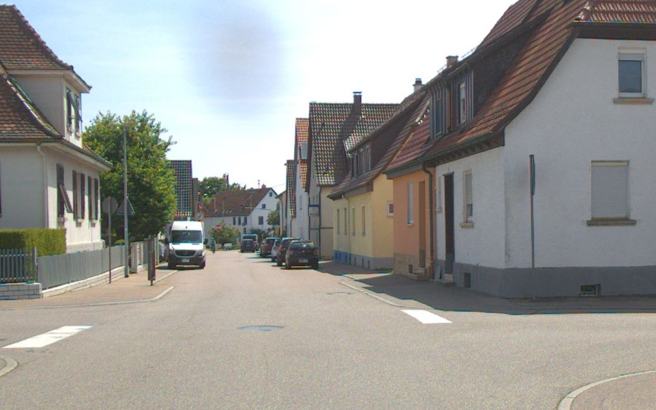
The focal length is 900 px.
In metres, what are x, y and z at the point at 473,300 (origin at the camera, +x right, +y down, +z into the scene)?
(3.40, 2.13, 20.89)

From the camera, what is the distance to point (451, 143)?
25800mm

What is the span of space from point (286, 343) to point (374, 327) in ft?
8.22

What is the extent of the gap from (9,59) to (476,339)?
24.8m

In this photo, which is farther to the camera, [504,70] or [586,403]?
[504,70]

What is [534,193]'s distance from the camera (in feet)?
68.0

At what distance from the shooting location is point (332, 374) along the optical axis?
33.6 ft

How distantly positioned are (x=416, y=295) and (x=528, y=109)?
17.7 ft

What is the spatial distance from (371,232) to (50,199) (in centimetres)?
1646

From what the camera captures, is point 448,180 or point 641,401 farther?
point 448,180

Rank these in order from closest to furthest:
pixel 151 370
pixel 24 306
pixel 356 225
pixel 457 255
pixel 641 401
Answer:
pixel 641 401 → pixel 151 370 → pixel 24 306 → pixel 457 255 → pixel 356 225

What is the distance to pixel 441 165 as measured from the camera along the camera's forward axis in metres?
27.7

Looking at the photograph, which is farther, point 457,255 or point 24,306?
point 457,255

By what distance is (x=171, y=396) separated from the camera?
8.81 m

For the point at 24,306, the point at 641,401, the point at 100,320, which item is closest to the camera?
the point at 641,401

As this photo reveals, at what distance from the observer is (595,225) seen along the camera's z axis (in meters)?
21.3

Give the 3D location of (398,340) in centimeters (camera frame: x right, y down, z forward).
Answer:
(104, 192, 1329)

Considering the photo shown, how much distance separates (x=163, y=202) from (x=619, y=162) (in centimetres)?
3272

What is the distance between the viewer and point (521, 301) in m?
20.5

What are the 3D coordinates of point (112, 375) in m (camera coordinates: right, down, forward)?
(-2.39, 1.81, 10.23)

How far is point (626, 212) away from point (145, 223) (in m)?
32.3

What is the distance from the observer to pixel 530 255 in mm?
21178

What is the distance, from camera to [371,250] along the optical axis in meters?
41.9
